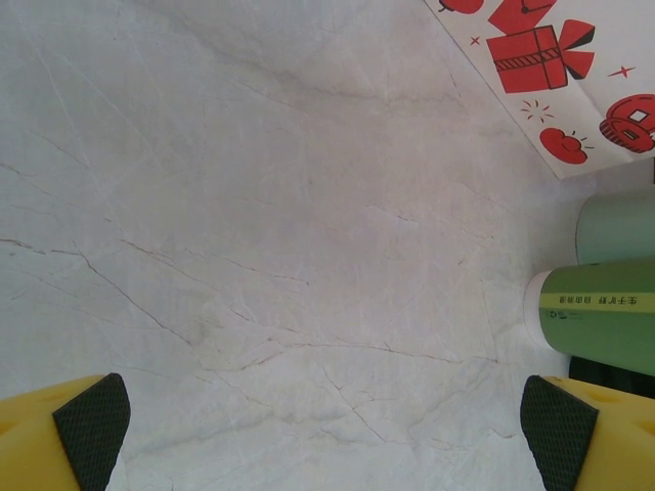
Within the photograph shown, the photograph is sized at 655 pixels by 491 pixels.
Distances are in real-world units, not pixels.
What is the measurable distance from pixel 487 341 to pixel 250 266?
7.07 inches

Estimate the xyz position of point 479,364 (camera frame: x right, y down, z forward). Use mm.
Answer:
(107, 80, 272)

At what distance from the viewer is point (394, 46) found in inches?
10.23

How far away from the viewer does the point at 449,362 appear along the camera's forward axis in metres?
0.258

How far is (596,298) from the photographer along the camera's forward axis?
25.2 centimetres

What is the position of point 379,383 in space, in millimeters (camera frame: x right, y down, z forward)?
(33, 78, 230)

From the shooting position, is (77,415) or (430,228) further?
(430,228)

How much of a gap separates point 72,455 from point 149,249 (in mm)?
111

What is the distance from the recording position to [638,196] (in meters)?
0.325

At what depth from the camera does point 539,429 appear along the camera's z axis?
0.287 ft

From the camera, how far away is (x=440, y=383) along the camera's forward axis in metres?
0.253

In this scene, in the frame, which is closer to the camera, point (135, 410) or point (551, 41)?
point (135, 410)

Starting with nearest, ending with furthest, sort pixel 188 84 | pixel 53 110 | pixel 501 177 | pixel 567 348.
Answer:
pixel 53 110, pixel 188 84, pixel 567 348, pixel 501 177

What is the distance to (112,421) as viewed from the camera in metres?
0.088

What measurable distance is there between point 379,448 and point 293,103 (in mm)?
198

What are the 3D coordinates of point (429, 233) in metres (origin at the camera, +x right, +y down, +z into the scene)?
(0.070, -0.008, 0.260)

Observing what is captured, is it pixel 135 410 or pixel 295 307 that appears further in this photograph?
pixel 295 307

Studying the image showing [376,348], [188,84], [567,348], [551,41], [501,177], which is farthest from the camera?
[501,177]

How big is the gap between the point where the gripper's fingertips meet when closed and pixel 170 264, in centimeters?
11.4

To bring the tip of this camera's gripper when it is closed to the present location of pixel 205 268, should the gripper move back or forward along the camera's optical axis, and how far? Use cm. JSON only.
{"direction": "forward", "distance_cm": 9.4}

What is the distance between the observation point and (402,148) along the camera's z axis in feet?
0.837

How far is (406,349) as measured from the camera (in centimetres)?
24.2

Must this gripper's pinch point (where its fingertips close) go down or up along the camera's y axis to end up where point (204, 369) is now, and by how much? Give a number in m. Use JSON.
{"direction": "down", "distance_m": 0.021}

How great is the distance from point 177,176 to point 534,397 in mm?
163

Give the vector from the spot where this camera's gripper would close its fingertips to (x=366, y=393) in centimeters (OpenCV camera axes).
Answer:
(2.5, 4.7, 13.2)

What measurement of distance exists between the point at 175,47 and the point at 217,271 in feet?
0.356

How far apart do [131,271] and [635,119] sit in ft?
1.049
